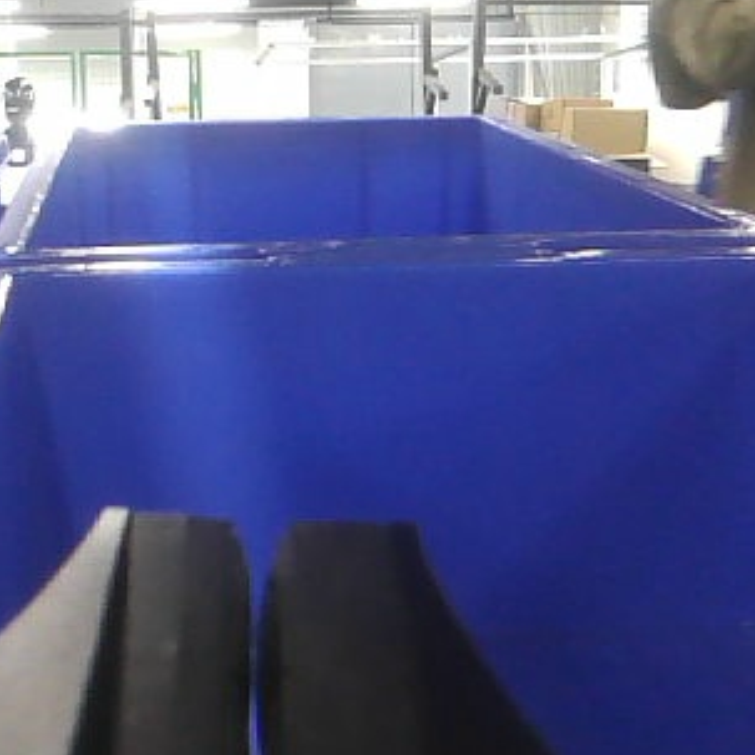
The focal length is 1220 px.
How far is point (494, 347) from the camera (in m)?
0.514
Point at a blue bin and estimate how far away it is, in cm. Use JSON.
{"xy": [220, 190], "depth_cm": 98.7}
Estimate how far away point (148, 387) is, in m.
0.515
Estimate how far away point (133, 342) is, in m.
0.510
